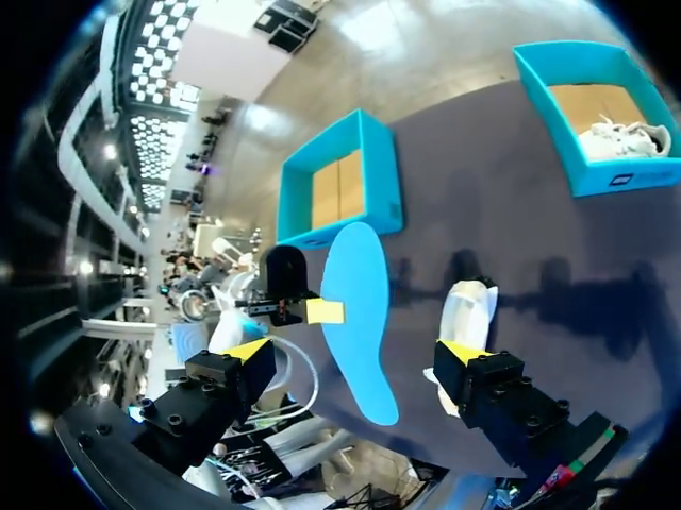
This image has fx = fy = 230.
Which object, pixel x=284, y=174 or pixel x=316, y=71, has more distance to the camera?
[1] pixel x=316, y=71
[2] pixel x=284, y=174

[1]

What's the 3D distance pixel x=284, y=174 to pixel x=316, y=71?
[1] 315.5 centimeters
[2] 189.8 centimeters

[1]

At what distance from the camera does pixel x=429, y=411 appear?
[1] 21.2 centimeters
[2] 10.3 centimeters
[3] 43.5 centimeters

[3]

Which sits further from the lens, pixel x=271, y=97 or pixel x=516, y=239?
[1] pixel x=516, y=239
[2] pixel x=271, y=97

[2]

what is distance of pixel x=508, y=299 to the camera
[1] 35.6 centimeters
[2] 52.8 centimeters

[1]

If I'm looking through this camera, how far away is pixel x=205, y=151?
[1] 557.0 centimeters
[2] 902.3 centimeters

[1]

